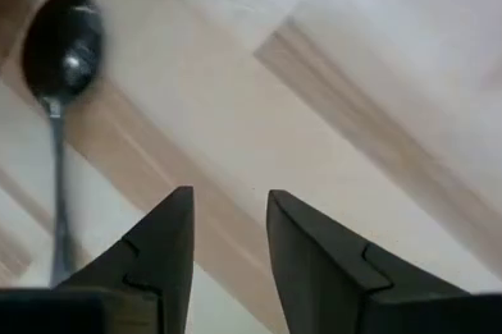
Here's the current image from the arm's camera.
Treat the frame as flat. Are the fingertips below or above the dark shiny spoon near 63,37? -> below
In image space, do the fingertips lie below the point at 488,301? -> no
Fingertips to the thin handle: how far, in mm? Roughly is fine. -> 132 mm
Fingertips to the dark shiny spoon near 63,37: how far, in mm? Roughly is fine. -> 121 mm
